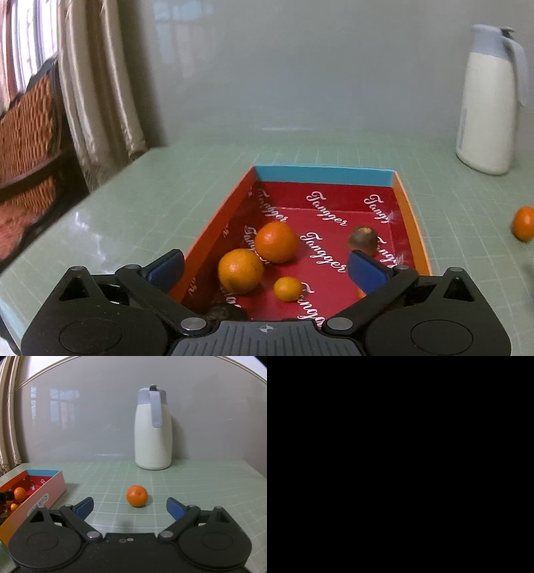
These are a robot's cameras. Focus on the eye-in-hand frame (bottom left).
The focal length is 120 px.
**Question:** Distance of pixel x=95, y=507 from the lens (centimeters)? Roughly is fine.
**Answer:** 25 cm

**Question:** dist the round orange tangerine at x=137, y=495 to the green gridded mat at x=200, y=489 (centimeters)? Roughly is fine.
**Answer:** 17 cm

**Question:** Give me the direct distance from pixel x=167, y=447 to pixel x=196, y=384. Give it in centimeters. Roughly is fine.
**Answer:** 33 cm

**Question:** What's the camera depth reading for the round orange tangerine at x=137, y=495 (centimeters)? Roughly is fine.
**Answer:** 23 cm

